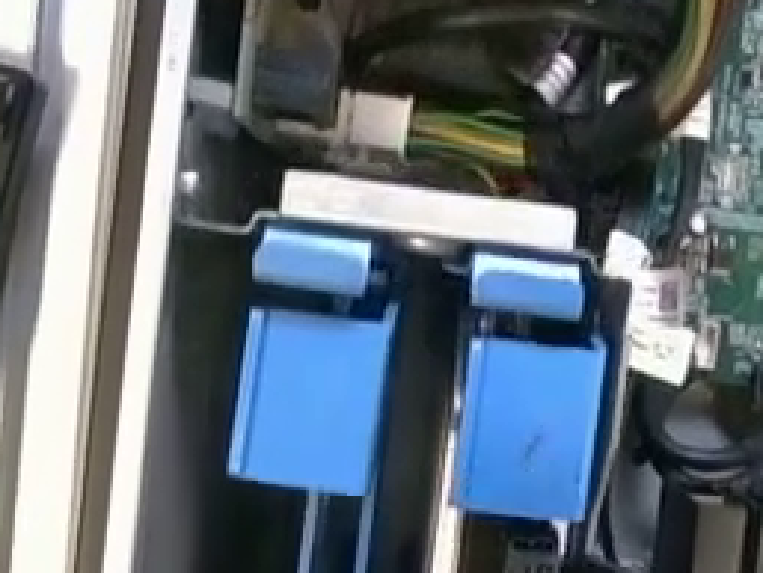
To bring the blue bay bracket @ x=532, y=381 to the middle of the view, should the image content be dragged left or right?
Left.
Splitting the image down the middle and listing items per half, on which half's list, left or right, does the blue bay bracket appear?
Right.
